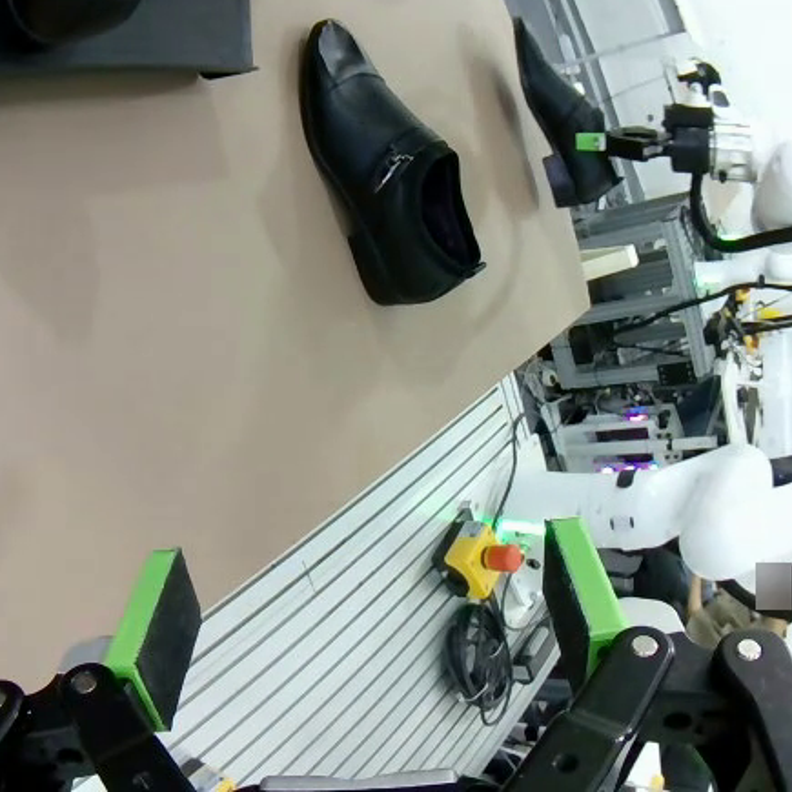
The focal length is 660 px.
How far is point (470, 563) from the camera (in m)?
0.826
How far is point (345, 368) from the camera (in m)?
0.562
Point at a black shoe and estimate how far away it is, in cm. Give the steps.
Position in the image: (390, 172)
Opposite edges: (328, 180), (438, 136)
Apparent size = √((438 - 328)² + (180 - 136)²) = 118 px
Actual size ≈ 10.2 cm
Distance from the camera = focal length · actual size / apparent size = 660 · 10.2 / 118 = 57.1 cm
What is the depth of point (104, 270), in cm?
39.8
